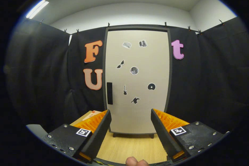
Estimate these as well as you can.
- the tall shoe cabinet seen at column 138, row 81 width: 33.4cm
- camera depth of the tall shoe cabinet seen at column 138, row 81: 42.3cm
